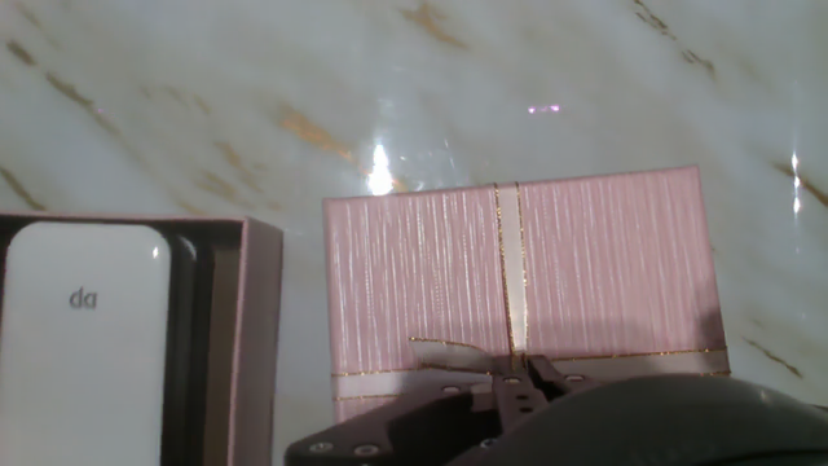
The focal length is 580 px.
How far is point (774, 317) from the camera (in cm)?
34.8
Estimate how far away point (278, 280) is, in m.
0.329
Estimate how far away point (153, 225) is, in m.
0.275
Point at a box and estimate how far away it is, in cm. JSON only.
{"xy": [556, 269], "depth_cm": 17.2}
